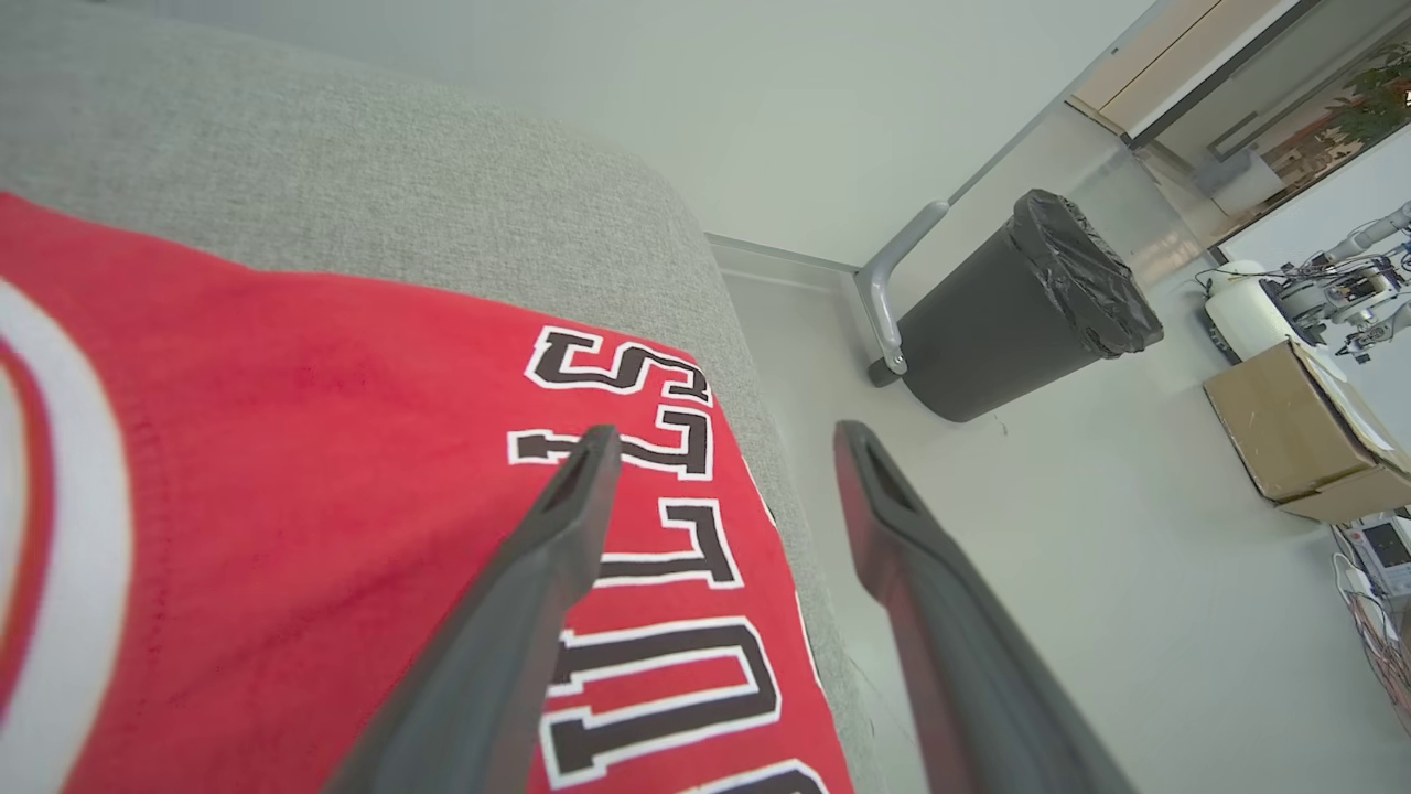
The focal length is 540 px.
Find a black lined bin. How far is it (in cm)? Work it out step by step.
Location: (1025, 309)
Edge pixels: (907, 369), (1115, 253)
Apparent span = sqrt((1115 - 907)**2 + (369 - 253)**2) = 238 px
Actual span ~ 34.8 cm
Depth = focal length * actual span / apparent span = 540 * 34.8 / 238 = 79.0 cm
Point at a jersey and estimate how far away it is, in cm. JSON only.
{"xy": [331, 497], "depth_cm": 10.1}
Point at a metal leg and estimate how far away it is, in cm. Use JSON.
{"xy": [881, 311], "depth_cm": 93.4}
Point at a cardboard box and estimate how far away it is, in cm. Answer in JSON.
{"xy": [1300, 440], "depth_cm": 147.7}
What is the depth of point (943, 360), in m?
0.912
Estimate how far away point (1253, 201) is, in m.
3.218
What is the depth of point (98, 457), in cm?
8.3
